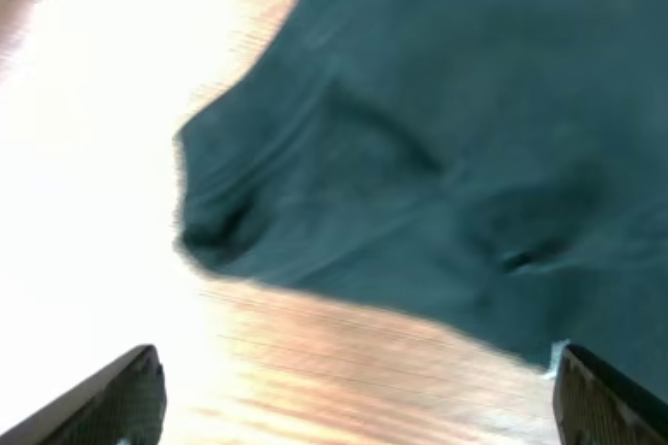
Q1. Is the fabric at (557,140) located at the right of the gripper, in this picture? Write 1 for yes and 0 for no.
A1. 1

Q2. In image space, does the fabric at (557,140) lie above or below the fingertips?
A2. above

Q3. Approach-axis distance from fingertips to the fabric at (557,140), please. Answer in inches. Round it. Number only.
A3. 4

